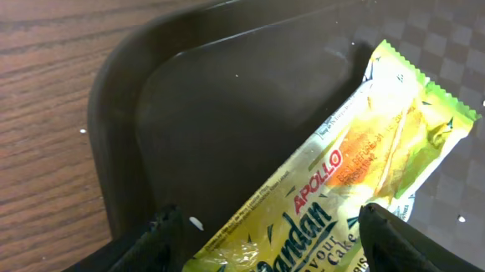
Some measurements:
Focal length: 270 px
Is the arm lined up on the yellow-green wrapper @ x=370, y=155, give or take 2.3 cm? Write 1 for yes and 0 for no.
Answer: 0
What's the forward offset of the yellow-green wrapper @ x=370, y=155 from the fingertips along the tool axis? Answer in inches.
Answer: Still 0.9 in.
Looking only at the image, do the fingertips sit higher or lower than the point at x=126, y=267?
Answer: In the image, the fingertips appear higher than the point at x=126, y=267.
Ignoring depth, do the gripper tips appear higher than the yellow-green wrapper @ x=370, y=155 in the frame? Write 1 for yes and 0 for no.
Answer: 0.
